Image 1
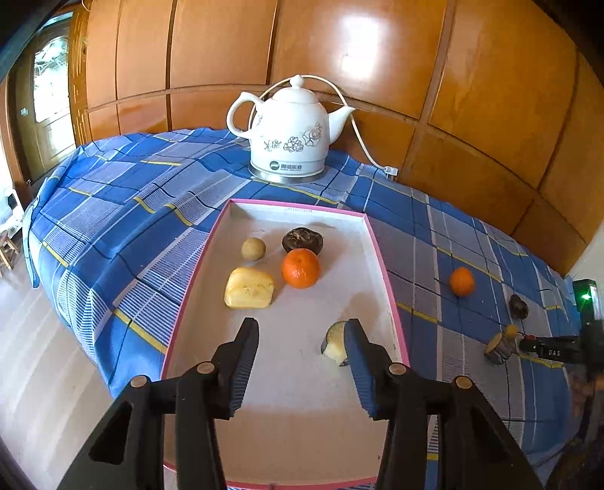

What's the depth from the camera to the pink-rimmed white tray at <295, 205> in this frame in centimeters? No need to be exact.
Estimated at 30 cm.

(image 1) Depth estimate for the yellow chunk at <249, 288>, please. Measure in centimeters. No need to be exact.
20 cm from the camera.

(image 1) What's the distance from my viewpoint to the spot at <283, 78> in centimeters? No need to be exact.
Its depth is about 43 cm.

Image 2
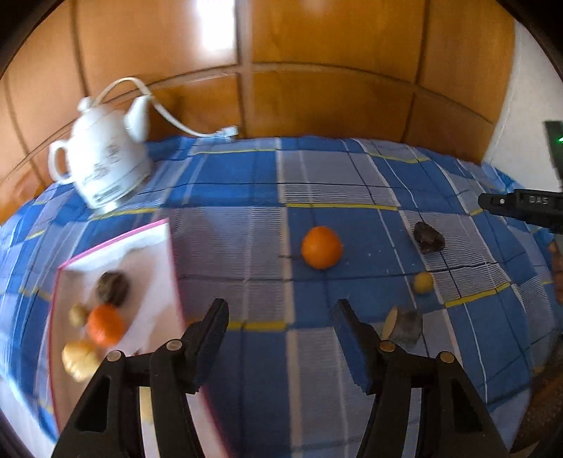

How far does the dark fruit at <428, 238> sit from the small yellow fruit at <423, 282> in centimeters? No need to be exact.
Around 6 cm.

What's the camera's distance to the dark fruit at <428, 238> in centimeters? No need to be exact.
Roughly 21 cm.

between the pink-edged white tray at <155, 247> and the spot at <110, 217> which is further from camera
It would be the spot at <110, 217>.

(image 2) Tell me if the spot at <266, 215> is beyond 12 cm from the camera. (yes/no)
yes

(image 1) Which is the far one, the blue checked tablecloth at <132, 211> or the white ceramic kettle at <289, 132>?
The white ceramic kettle is farther.

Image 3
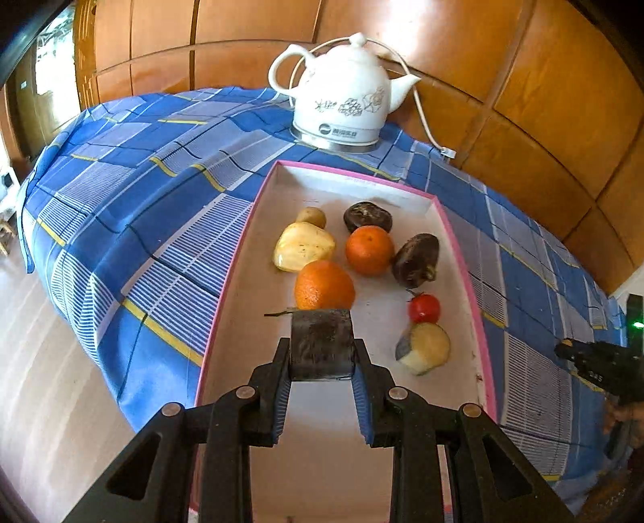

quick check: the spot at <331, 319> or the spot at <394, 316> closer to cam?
That's the spot at <331, 319>.

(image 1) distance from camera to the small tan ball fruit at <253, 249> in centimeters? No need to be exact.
The depth is 24 cm.

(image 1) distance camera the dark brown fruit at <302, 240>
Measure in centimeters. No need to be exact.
The depth is 25 cm.

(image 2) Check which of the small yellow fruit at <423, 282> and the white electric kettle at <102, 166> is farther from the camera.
It's the white electric kettle.

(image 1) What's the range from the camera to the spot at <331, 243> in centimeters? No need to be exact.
That's 29 cm.

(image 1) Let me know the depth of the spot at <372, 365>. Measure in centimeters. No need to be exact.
8 cm from the camera.

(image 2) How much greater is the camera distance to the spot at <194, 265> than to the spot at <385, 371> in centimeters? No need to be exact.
Roughly 15 cm farther from the camera.

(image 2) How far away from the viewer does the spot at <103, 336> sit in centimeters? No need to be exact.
It's 13 cm away.

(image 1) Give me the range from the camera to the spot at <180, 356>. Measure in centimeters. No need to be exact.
About 16 cm.

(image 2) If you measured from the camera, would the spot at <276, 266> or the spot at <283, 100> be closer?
The spot at <276, 266>.

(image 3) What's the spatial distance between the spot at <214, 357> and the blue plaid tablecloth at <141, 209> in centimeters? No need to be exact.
Estimated: 15 cm.

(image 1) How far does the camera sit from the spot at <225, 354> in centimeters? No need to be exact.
Around 8 cm.

